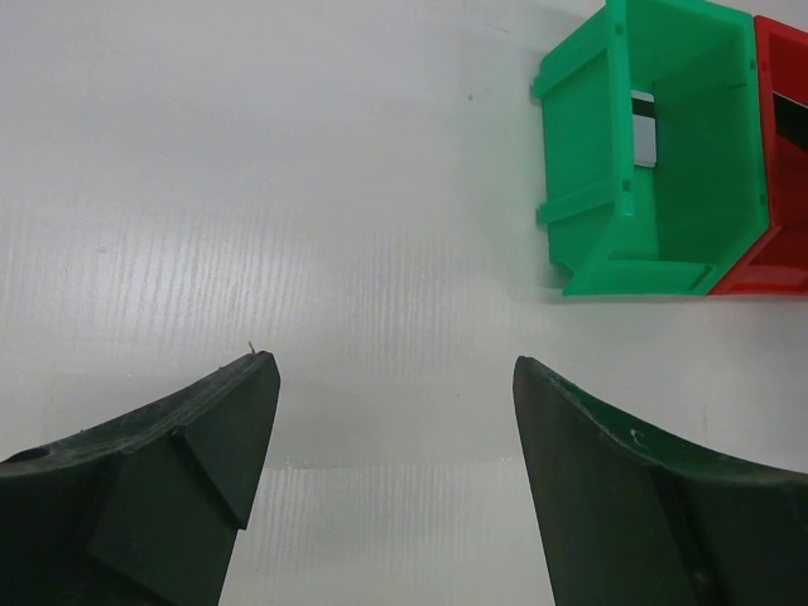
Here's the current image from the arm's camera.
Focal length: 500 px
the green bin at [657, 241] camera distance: 368 mm
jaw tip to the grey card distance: 321 mm
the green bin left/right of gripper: Right
